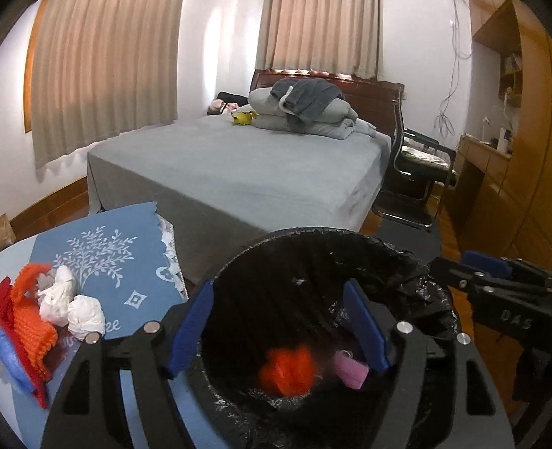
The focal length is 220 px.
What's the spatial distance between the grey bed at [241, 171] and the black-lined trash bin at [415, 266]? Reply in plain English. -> A string stretched from the grey bed at [241, 171] to the black-lined trash bin at [415, 266] would measure 59.0 cm.
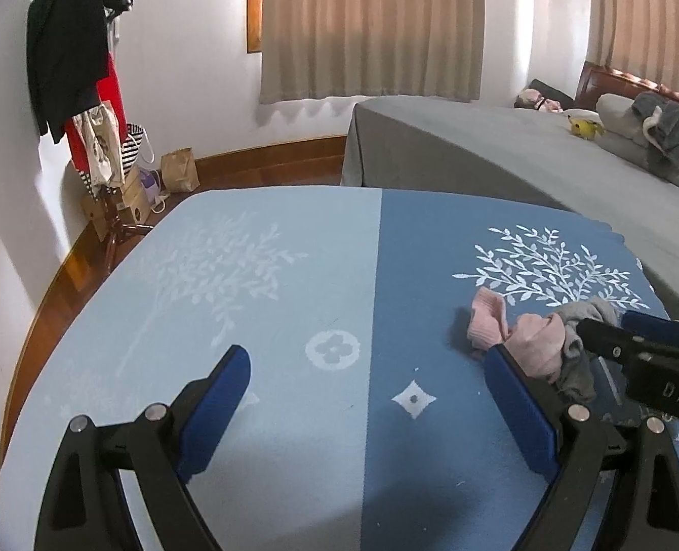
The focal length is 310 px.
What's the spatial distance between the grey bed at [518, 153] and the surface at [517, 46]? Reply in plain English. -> A string stretched from the grey bed at [518, 153] to the surface at [517, 46] would measure 230.2 cm.
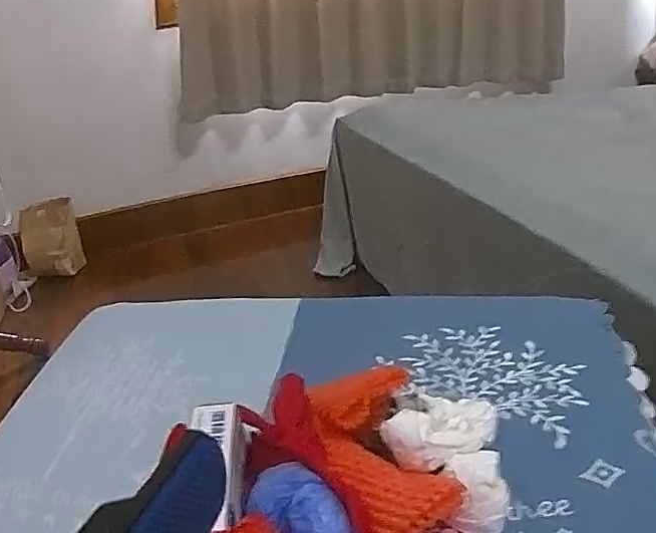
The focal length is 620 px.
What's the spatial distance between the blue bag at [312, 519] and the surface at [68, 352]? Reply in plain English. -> A string stretched from the blue bag at [312, 519] to the surface at [68, 352] would measure 42.7 cm.
